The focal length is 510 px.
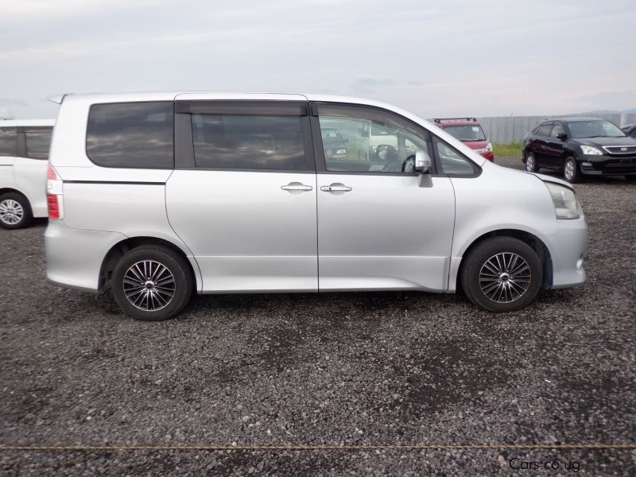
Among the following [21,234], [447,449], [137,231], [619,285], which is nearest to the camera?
[447,449]

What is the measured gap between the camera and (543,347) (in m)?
3.73

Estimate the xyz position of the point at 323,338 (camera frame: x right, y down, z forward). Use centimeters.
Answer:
(4, 78, 398)

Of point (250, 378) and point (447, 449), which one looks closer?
point (447, 449)

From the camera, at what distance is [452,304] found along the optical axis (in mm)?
4613

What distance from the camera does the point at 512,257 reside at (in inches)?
167

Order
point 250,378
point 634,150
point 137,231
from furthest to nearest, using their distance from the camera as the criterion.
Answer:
point 634,150, point 137,231, point 250,378

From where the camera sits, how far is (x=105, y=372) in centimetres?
348

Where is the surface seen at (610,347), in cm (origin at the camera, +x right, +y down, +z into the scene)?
(213, 79, 369)

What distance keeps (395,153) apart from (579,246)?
1.76 metres

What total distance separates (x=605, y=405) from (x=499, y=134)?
107 ft

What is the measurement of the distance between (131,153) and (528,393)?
342 centimetres

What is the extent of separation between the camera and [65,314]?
182 inches

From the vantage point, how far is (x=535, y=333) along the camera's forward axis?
3969 mm

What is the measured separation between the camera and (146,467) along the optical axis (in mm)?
2488

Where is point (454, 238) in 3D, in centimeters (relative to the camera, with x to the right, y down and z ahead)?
(113, 0, 421)

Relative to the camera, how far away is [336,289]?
4.26 m

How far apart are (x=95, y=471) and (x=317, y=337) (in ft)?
6.27

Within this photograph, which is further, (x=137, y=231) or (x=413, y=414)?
(x=137, y=231)

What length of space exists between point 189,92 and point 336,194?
1.51 meters

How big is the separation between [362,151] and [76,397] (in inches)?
109

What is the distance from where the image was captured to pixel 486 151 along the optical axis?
14.0m

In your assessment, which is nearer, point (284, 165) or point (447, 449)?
point (447, 449)
